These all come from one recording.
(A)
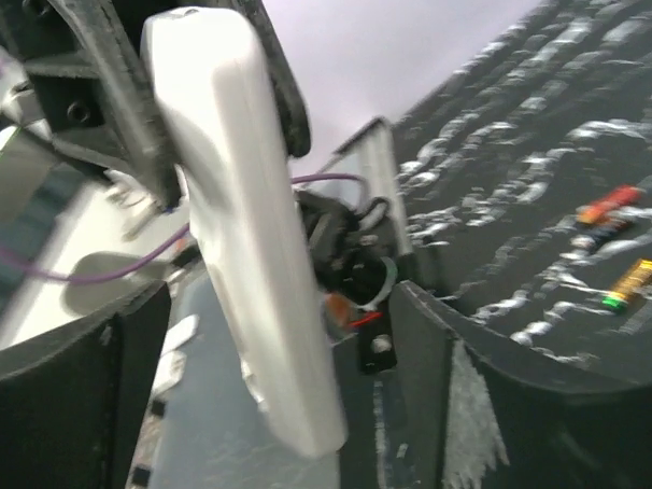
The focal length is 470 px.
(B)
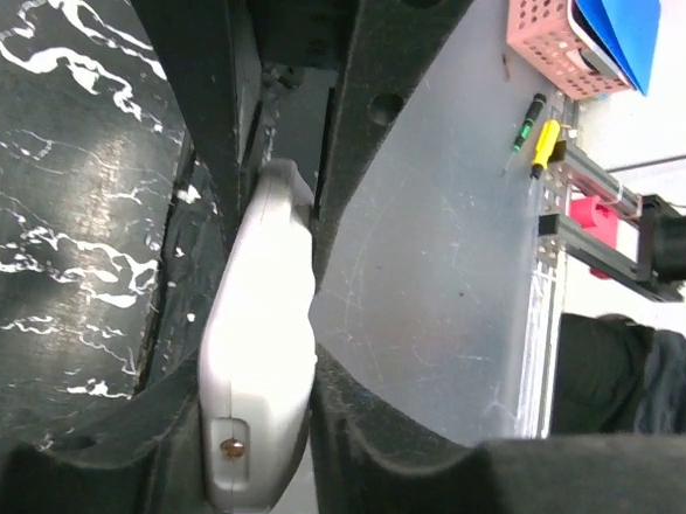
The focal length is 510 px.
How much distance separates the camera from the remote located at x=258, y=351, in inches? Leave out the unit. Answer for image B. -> 4.2
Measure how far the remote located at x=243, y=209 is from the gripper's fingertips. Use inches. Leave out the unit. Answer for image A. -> 2.2
